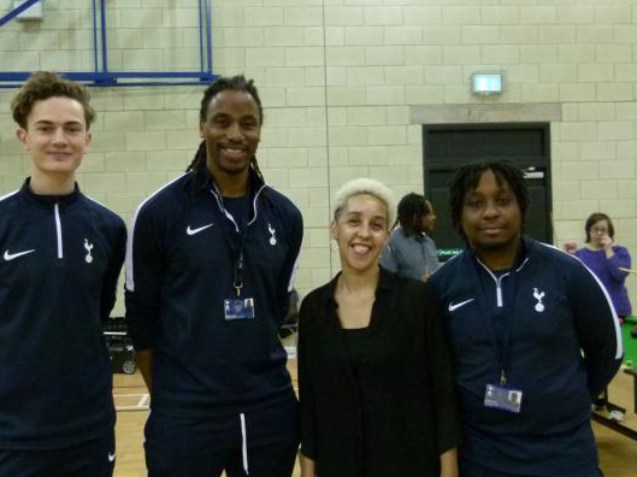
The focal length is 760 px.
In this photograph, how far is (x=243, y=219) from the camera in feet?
6.64

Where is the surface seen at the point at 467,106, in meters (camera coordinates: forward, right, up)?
(8.16, 1.59, 1.40)

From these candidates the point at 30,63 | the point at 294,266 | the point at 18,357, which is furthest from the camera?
the point at 30,63

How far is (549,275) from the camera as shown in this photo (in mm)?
1845

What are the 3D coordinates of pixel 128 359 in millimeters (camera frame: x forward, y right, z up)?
(7261, -1822, -1159)

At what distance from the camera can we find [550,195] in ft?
27.0

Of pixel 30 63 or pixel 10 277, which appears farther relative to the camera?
pixel 30 63

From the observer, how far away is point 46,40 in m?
7.77

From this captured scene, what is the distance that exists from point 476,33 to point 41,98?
6913 millimetres

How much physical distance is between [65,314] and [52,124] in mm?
482

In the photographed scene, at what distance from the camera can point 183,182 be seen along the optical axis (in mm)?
2024

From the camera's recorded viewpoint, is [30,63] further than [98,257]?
Yes

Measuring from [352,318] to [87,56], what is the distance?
6762 mm

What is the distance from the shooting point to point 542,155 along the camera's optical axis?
27.1ft

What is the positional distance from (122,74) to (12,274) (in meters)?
6.14

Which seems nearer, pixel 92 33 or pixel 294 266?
pixel 294 266

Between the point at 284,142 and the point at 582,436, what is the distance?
6.44 m

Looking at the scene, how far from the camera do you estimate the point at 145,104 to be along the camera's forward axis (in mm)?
7849

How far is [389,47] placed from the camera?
808cm

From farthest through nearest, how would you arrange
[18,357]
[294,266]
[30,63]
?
[30,63] → [294,266] → [18,357]

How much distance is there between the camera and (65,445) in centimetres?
186

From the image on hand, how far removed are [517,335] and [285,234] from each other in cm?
69

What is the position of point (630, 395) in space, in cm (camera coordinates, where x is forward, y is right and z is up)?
(368, 149, -75)
